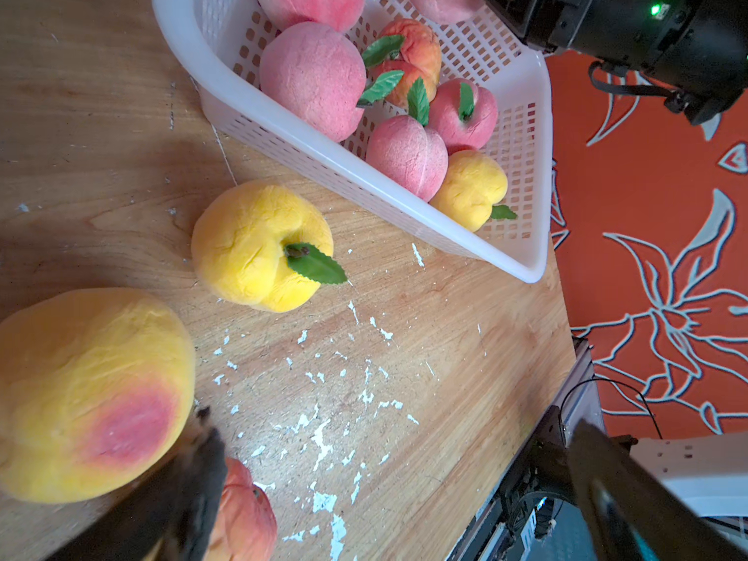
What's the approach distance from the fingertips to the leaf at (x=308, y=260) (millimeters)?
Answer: 101
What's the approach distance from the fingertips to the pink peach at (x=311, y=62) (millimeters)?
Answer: 172
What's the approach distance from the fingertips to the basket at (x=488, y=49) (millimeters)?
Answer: 344
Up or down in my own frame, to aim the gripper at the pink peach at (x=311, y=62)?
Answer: up
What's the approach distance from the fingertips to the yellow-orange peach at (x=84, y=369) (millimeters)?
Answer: 28
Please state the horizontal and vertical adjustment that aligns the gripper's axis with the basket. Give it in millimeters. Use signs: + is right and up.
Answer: (+108, +113)
